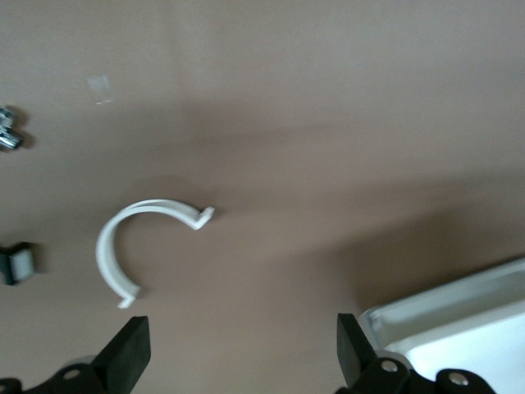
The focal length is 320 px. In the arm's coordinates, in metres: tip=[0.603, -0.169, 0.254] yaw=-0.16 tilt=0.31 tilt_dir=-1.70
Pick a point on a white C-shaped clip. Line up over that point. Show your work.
White C-shaped clip: pixel (106, 250)
Going straight down, the gripper lands at: (253, 170)
Error right in the image: about -0.203 m
Error up in the image: about -0.102 m
Image right, in the arm's axes = (cos(yaw), sin(yaw)) = (cos(-0.16), sin(-0.16)) = (0.987, -0.159)
Image up, in the arm's axes = (-sin(yaw), cos(yaw)) = (0.159, 0.987)
Move = error right * image right + error up * image up = -0.203 * (0.987, -0.159) + (-0.102) * (0.159, 0.987) = (-0.217, -0.068) m
New position = tip + move = (0.603, -0.169) + (-0.217, -0.068) = (0.386, -0.237) m
Distance to move = sqrt((-0.217)^2 + (-0.068)^2) = 0.227 m
Lined up before moving (within 0.02 m)? 0.227 >= 0.02, so no
